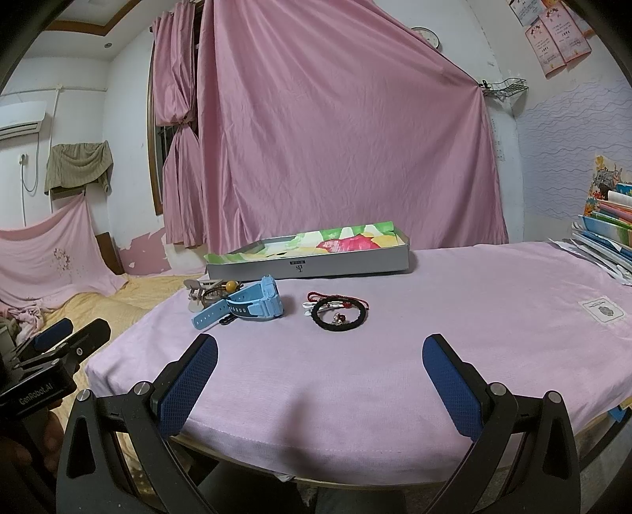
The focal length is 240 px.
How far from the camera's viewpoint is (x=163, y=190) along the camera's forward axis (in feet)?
5.02

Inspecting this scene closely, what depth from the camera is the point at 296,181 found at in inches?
44.75

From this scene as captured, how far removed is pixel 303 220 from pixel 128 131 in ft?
6.62

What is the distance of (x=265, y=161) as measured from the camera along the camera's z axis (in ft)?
3.68

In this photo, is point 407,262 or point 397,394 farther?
point 407,262

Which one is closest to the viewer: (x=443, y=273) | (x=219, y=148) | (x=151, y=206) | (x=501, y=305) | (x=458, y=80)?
(x=501, y=305)

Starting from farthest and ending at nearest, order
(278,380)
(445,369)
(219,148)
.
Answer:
(219,148) > (278,380) > (445,369)

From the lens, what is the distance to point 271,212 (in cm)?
115.9

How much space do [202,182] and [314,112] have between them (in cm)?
68.6

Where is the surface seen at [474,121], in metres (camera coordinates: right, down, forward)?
(0.770, -0.714, 0.852)

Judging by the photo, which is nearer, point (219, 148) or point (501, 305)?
point (501, 305)

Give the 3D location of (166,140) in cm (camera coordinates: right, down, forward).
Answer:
(-122.3, -102.0, 149.2)

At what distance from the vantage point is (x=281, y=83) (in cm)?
102.6

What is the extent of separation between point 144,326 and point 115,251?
2585 mm

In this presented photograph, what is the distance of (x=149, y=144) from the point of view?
1.48 m

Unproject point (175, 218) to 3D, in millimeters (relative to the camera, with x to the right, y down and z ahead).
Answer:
(-1039, -350, 1540)

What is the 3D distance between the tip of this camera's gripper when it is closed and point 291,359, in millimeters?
87

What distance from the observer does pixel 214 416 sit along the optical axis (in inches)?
5.44

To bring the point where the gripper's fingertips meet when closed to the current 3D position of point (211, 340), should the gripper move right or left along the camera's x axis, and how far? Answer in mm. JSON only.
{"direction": "left", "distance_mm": 50}

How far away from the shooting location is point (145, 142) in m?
1.48

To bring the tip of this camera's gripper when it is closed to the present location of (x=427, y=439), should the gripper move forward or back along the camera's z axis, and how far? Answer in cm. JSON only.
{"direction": "back", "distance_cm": 2.7}

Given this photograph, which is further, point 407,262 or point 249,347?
point 407,262

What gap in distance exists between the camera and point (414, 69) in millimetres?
844

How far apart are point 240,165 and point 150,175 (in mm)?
1109

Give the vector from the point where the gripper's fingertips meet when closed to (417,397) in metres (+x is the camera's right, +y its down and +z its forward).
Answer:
(0.065, 0.051, 0.006)

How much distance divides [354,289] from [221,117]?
128.6 cm

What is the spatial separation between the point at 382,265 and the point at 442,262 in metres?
0.12
